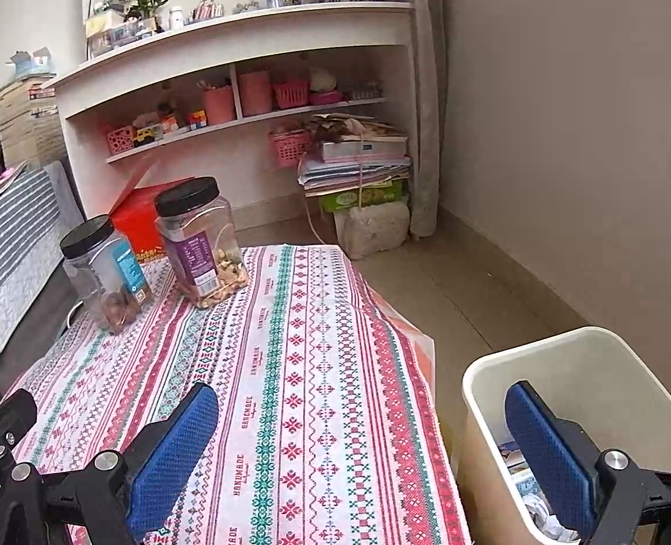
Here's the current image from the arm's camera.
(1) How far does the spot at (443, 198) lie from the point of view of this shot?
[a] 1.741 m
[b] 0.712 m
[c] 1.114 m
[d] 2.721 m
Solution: c
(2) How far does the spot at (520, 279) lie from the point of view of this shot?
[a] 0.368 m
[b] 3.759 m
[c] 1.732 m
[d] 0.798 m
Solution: d
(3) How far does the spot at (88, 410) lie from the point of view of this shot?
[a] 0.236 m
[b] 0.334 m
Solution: b
